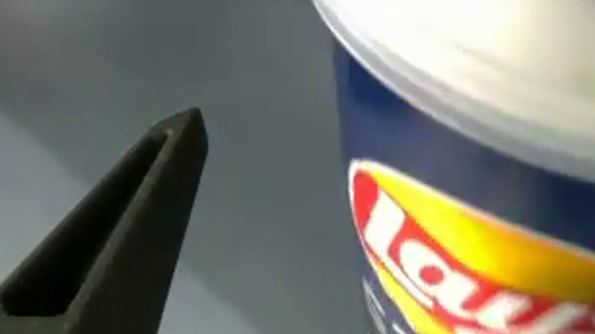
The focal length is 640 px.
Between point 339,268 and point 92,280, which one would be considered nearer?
point 92,280

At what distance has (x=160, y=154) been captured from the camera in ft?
0.357

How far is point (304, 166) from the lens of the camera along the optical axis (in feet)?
0.929

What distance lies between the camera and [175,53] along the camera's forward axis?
32.9cm

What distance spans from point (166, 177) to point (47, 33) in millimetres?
269

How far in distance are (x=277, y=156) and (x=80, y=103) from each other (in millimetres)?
99

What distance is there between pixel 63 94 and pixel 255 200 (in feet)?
0.373

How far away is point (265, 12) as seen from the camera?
0.341m

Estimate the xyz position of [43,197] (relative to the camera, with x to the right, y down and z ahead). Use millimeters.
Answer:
(-105, 13, 289)

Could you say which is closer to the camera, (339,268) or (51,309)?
(51,309)

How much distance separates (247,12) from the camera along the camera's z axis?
34.2 centimetres

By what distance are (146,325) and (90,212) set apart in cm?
1.9

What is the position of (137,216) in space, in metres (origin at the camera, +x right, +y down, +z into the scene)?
(-0.022, 0.007, 0.097)

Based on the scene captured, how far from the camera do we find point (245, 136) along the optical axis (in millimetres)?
295

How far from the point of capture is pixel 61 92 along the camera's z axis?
0.322 metres

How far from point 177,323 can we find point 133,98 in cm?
11.7

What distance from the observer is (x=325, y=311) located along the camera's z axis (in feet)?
0.800

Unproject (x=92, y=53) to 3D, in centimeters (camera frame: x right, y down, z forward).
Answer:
(-9.9, -5.6, 33.4)

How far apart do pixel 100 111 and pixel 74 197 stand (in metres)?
0.046

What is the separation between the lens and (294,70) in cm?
31.5
